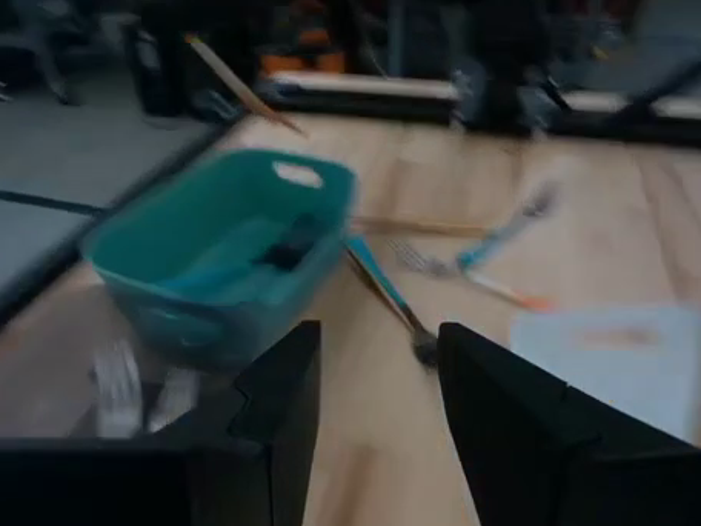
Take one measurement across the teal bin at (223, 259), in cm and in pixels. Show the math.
Real span ~ 21.5 cm
Edge pixels: (131, 324), (350, 171)
Span in pixels = sqrt((350 - 131)**2 + (324 - 171)**2) = 267 px
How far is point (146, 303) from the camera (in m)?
0.317
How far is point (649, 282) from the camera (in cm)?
42.8
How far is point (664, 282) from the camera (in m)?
0.428
